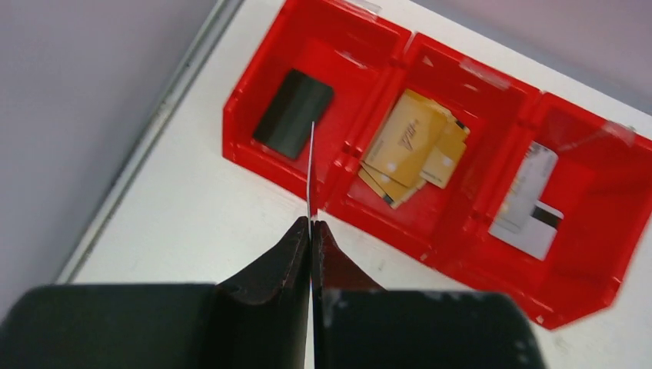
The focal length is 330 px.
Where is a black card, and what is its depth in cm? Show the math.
Position in the image: (292, 114)
Edges: (273, 148), (314, 79)
Apparent span = √((314 − 273)² + (148 − 79)²) = 80 px
Actual span ≈ 8.9 cm
Depth = focal length × actual span / apparent span = 330 × 8.9 / 80 = 36.7 cm
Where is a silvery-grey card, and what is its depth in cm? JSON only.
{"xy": [527, 201], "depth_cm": 33.7}
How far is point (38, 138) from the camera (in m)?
0.30
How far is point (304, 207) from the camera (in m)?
0.36
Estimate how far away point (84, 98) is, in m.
0.32
